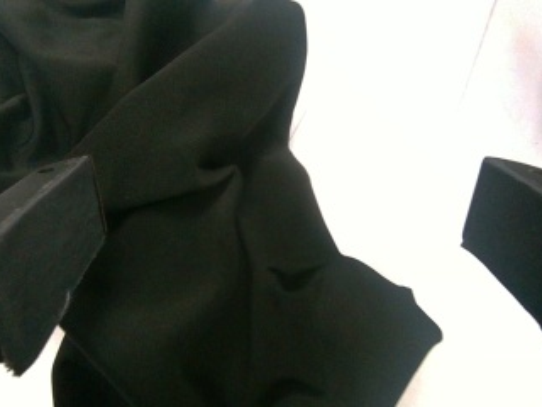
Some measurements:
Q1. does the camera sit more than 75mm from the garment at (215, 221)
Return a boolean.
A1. true

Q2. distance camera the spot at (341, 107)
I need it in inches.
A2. The spot at (341, 107) sits about 9.1in away.

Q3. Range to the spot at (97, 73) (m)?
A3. I'd estimate 0.122m.

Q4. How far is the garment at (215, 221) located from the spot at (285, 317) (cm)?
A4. I get 5.0cm.

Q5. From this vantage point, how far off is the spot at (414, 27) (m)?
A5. Around 0.269m.

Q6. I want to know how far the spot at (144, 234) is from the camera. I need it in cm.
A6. 10.4cm or so.

